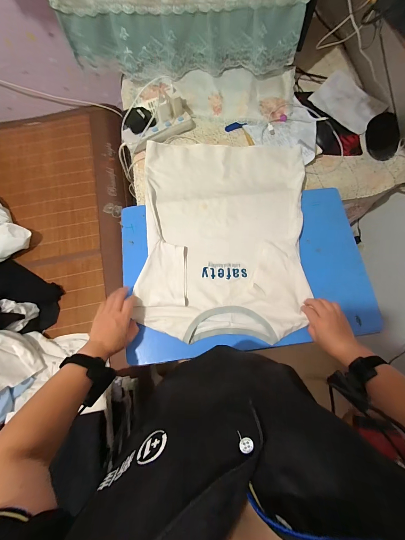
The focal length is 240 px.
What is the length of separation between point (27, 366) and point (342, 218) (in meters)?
1.035

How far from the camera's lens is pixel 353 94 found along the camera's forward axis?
0.800m

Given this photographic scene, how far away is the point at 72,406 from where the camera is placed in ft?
1.164

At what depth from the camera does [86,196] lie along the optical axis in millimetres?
1035

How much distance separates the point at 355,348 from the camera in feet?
1.453

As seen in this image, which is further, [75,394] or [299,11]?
[299,11]

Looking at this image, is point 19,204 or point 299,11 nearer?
point 299,11

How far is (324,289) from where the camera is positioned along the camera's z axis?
0.623m

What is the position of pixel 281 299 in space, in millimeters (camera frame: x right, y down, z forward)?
(185, 69, 564)

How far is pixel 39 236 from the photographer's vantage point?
0.969 m

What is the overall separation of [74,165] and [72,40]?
18.78 inches

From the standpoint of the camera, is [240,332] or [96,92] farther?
[96,92]

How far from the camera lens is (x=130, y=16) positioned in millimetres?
630

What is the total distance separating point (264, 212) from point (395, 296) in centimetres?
64.9

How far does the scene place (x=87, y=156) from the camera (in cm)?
108.3

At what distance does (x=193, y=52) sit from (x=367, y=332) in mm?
915

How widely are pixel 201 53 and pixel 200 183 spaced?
1.337ft

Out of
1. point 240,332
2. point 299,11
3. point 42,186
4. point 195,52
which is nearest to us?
point 240,332

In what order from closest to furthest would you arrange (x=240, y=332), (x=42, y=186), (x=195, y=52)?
(x=240, y=332), (x=195, y=52), (x=42, y=186)

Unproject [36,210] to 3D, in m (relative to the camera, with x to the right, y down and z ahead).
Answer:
(-0.702, -0.251, 1.017)

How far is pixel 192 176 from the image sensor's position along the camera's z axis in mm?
686

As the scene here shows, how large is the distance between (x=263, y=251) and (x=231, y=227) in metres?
0.103

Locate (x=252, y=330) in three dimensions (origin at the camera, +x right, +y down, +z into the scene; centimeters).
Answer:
(11.4, 13.8, 54.8)
